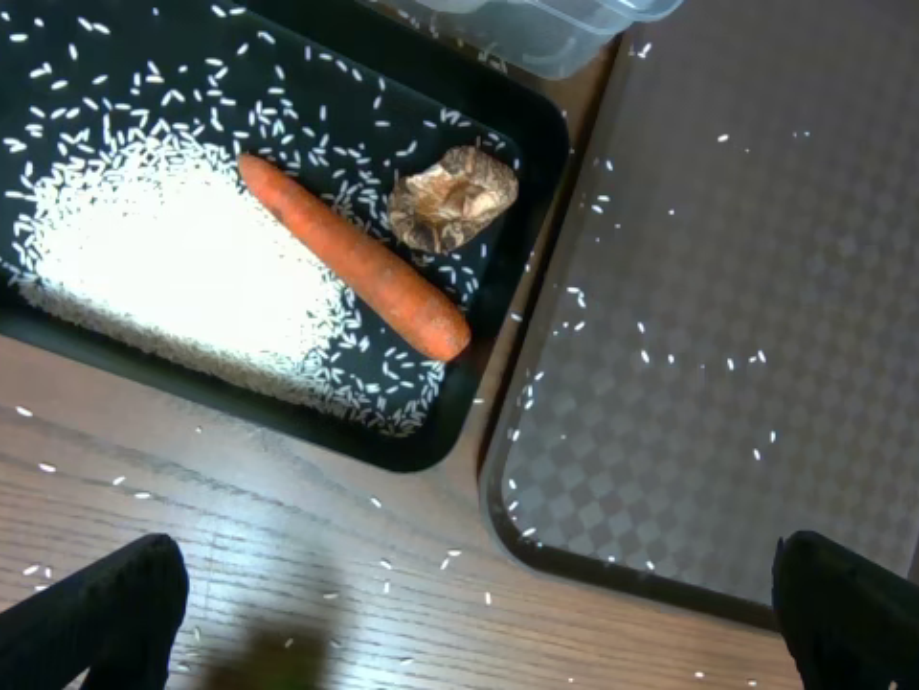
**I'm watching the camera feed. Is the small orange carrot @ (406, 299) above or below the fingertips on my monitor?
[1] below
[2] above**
[2]

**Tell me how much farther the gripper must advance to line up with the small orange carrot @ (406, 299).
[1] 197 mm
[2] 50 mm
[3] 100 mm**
[1]

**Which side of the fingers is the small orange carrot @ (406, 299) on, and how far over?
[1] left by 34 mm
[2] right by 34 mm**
[1]

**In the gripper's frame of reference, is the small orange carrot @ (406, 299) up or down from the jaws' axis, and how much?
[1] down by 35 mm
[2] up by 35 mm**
[1]

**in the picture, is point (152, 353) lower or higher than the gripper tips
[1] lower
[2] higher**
[2]

